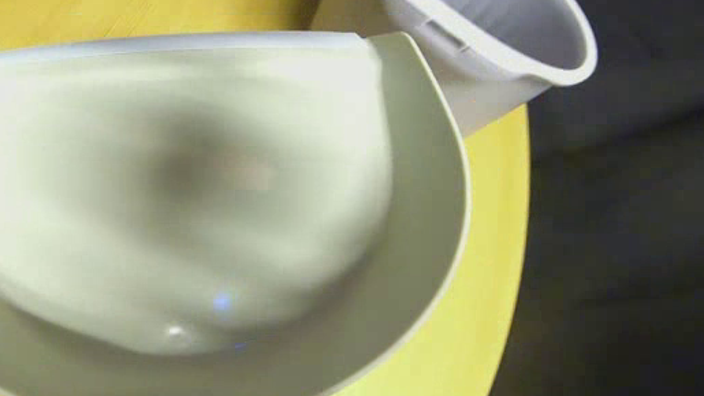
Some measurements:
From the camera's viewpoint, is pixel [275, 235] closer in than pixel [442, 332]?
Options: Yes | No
Yes
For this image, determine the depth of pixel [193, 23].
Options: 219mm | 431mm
431mm
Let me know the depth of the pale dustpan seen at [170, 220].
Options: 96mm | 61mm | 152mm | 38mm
152mm
